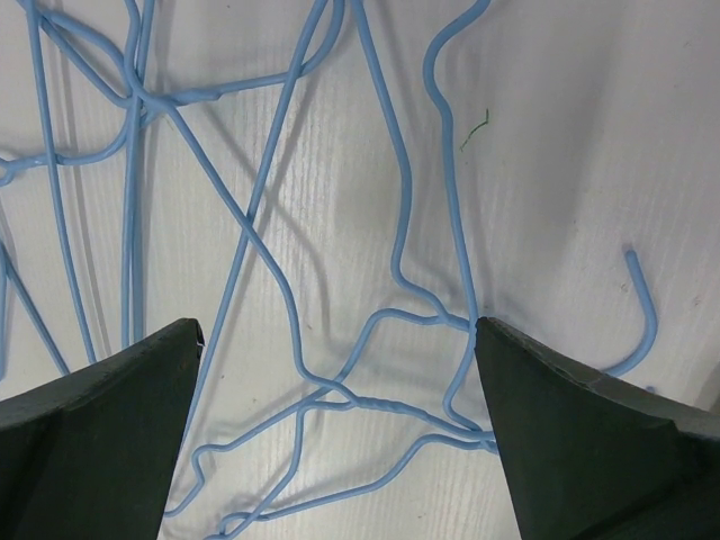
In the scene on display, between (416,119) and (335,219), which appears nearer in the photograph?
(416,119)

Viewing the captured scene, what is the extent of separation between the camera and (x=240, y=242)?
212mm

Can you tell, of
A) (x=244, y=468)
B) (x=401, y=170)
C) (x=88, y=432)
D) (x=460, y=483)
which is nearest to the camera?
(x=88, y=432)

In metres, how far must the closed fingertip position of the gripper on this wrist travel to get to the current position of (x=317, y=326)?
0.079

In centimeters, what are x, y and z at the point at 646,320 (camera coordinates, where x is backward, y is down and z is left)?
(-19.4, 2.0, -11.2)

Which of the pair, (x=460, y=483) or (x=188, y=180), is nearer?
(x=188, y=180)

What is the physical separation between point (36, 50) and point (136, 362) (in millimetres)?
178

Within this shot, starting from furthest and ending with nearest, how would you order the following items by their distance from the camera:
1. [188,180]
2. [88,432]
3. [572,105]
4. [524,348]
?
[188,180]
[572,105]
[524,348]
[88,432]

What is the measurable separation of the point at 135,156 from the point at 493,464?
219 millimetres

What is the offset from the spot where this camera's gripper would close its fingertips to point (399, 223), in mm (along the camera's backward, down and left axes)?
(-50, -36, -24)

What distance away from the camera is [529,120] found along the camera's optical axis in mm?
175

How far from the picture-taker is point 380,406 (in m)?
0.234

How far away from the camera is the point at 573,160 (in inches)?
6.97

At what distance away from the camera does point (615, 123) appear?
0.557ft

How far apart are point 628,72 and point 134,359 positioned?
0.566ft

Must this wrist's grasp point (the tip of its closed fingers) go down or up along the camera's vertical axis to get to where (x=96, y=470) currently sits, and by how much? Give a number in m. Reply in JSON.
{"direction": "down", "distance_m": 0.019}

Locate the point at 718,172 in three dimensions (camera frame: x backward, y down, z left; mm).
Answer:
(-169, -33, -122)

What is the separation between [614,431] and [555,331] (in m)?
0.134

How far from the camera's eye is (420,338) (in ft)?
0.714

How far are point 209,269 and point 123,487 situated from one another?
141mm

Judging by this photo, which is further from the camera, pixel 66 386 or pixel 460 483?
pixel 460 483

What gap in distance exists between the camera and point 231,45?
0.186 metres

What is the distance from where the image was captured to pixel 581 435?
0.282ft

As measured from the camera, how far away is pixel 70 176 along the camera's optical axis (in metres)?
0.224

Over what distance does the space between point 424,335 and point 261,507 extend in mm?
154

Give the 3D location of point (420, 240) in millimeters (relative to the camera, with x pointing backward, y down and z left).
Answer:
(-200, -12, -24)

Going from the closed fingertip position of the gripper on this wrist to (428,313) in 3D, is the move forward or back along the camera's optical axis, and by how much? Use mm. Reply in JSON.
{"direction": "forward", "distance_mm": 63}
